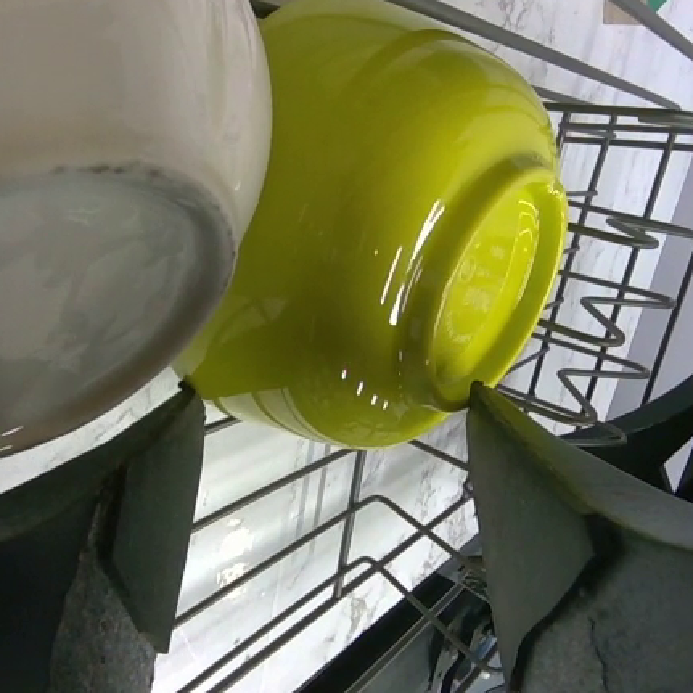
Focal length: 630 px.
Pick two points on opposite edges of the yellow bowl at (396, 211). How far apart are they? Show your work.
Physical size ≈ 8.0 cm
Edges: (335, 444), (439, 27)
Size in the image = √((439 - 335)² + (444 - 27)²) = 430 px
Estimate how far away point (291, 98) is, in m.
0.104
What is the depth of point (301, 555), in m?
0.267
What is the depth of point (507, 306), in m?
0.141
